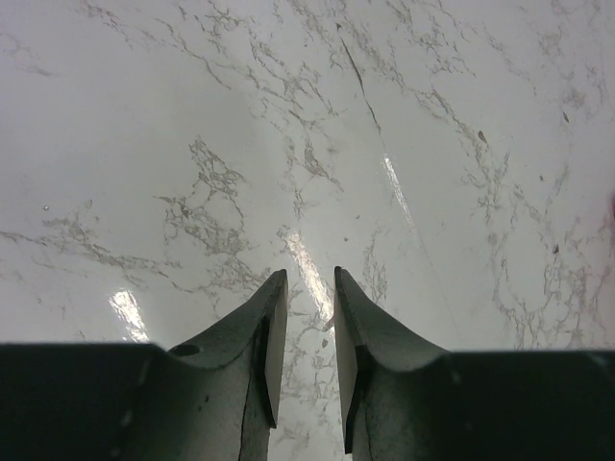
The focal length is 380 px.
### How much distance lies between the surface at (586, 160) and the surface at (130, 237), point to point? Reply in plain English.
Roughly 49.6cm.

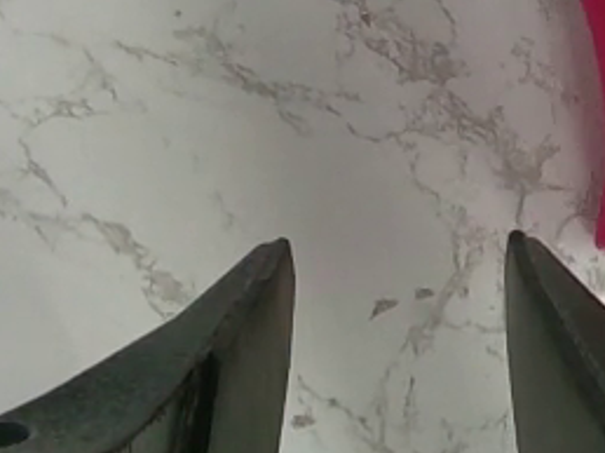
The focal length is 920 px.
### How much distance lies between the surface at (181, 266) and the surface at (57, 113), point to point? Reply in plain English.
Roughly 9.2cm.

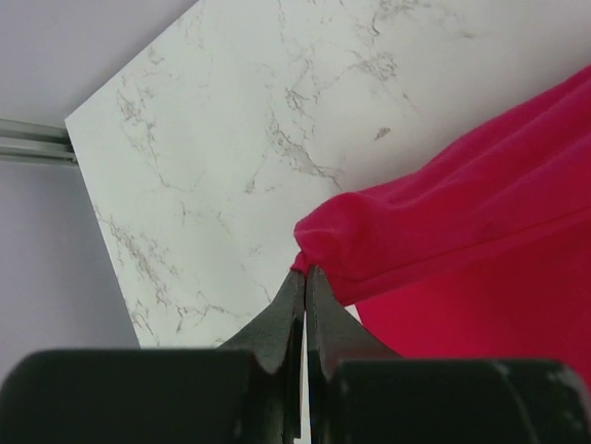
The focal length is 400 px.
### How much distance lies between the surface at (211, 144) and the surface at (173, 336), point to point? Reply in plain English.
Roughly 17.5cm.

